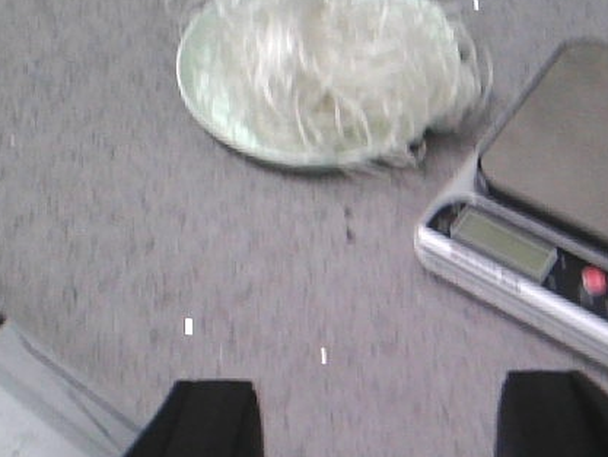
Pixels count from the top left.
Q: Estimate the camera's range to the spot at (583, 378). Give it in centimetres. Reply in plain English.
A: About 11.0 cm.
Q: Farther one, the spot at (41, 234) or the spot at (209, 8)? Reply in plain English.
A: My answer is the spot at (209, 8).
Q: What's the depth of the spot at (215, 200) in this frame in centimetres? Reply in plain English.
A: Roughly 43.4 cm from the viewpoint.
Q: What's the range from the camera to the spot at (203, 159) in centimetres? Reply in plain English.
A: Looks like 45.2 cm.
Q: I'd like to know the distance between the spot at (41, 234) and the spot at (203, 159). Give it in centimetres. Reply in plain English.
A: About 10.2 cm.
